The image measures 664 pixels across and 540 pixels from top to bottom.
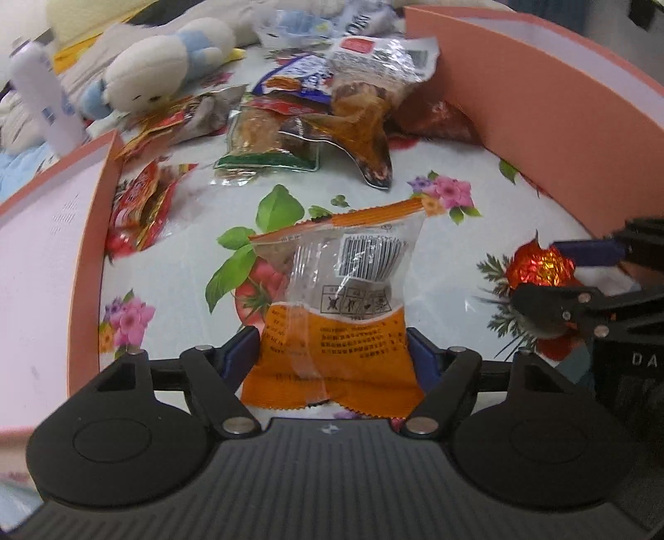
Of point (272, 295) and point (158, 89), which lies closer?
point (272, 295)

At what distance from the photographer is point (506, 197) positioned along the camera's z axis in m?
0.224

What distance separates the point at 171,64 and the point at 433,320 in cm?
43.7

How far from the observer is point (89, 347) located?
15.9cm

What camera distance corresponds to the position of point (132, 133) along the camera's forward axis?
1.106ft

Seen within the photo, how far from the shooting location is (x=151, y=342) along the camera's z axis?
0.570 feet

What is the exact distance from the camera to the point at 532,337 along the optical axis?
0.519ft

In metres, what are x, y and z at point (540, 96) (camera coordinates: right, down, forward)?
(0.164, -0.130, 0.178)

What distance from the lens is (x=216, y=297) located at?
0.191 m

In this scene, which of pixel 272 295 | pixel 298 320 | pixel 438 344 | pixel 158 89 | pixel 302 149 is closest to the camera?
pixel 298 320

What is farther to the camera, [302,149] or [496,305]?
[302,149]

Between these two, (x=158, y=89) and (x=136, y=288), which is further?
(x=158, y=89)

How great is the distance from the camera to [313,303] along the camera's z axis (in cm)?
13.3

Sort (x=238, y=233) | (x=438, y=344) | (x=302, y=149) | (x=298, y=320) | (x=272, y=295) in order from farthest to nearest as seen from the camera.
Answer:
(x=302, y=149)
(x=238, y=233)
(x=272, y=295)
(x=438, y=344)
(x=298, y=320)

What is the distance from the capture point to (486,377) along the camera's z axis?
87 millimetres

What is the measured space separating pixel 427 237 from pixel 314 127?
0.130 meters

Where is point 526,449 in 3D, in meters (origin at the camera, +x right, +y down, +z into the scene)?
(0.039, 0.038, 0.045)

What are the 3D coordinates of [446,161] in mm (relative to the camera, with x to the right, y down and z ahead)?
(102, -88, 253)

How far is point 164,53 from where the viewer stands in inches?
12.02

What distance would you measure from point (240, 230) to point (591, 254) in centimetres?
24.9

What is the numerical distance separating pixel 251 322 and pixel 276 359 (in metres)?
0.052

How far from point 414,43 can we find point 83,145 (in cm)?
43.1

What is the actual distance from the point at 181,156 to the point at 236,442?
313mm
